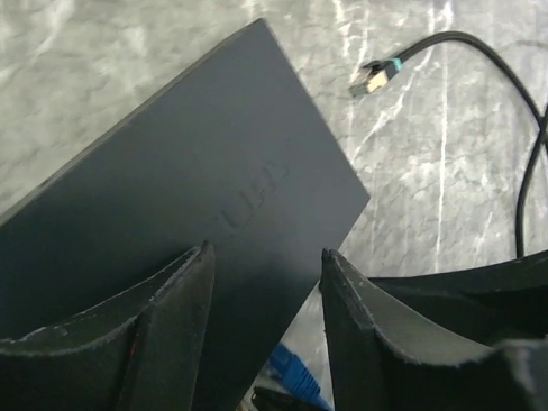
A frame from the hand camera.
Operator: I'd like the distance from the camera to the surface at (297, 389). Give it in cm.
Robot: about 18.7 centimetres
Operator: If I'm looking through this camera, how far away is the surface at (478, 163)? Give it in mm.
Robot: about 358 millimetres
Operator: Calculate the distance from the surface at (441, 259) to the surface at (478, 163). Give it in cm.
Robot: about 10.2 centimetres
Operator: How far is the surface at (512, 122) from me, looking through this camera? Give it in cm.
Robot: about 41.2 centimetres
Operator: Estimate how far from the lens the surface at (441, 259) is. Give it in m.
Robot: about 0.308 metres
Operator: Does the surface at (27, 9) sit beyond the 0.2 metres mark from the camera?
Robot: no
